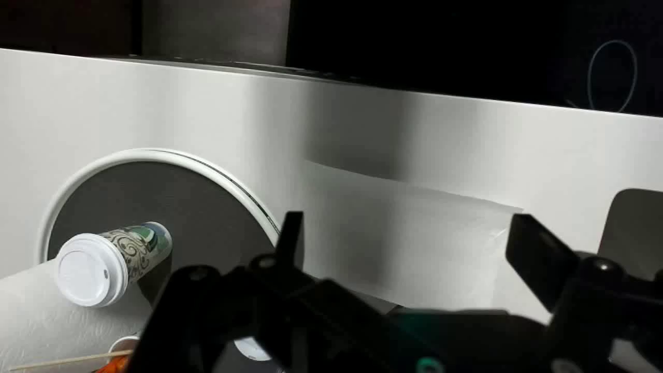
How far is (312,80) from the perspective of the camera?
0.488 metres

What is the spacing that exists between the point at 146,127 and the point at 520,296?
1.823 feet

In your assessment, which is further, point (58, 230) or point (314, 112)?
point (58, 230)

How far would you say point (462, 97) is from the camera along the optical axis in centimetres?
44.9

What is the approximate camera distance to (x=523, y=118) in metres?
0.436

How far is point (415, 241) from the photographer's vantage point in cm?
48.9

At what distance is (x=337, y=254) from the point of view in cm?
51.6

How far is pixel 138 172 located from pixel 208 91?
0.528 feet

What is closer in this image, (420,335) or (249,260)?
(420,335)

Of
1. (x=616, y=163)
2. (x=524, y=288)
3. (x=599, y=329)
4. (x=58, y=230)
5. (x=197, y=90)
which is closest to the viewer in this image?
(x=599, y=329)

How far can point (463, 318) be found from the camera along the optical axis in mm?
96

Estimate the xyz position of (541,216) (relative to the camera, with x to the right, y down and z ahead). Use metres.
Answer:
(0.244, 0.033, 0.448)

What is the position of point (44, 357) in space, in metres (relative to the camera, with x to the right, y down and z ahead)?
(-0.329, 0.192, 0.433)

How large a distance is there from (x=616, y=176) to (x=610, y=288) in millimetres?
403

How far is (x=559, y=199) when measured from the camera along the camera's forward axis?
1.446 ft

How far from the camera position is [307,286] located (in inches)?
3.88

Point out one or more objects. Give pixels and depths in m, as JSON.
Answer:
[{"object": "white paper sheet", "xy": [429, 259], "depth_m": 0.490}, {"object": "white leaf-printed paper coffee cup", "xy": [141, 248], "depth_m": 0.489}, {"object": "round dark-grey tray", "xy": [155, 191], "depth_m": 0.554}, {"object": "round white plastic lid", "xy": [85, 271], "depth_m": 0.437}]

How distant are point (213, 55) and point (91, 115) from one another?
1.061 metres
